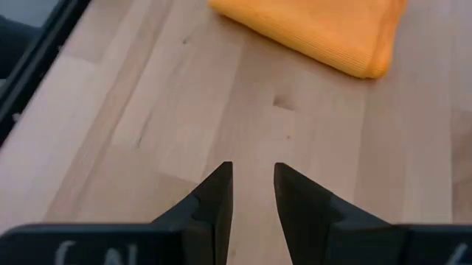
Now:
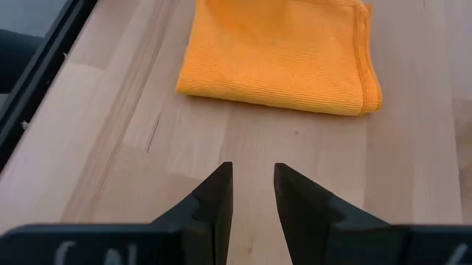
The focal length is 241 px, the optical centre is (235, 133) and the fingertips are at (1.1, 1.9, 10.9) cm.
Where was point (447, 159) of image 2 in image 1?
[441, 161]
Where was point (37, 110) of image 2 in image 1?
[28, 104]
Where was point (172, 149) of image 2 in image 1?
[162, 146]
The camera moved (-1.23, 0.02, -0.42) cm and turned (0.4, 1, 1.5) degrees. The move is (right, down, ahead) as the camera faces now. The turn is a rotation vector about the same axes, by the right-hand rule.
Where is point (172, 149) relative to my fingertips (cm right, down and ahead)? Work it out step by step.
Match in image 1: (162, 146)
Lens distortion: small
Corrected for the turn = (162, 146) rotated by (-0.4, -1, -1.5) degrees = (158, 150)
Shift in x = 158 - 172 = -14 px
Pixels from centre = 158 - 235 = -77 px
Depth = (focal length * move right - pixels from centre * move ahead) / shift = (241 * (-1.23) - (-77) * (-0.42)) / (-14) = (-296.43 - 32.34) / (-14) = -328.77 / (-14) = 23.5 cm
Right of the camera = (x - centre x) * depth / focal length = (172 - 235) * 23.5 / 241 = -6.1 cm
Down from the camera = (y - centre y) * depth / focal length = (149 - 133) * 23.5 / 241 = 1.6 cm
From the fingertips = (right, down, depth) - fingertips = (-6.1, 1.6, 23.5) - (1.1, 1.9, 10.9) = (-7.2, -0.3, 12.6) cm
Would closing now pinch that exact spot? no
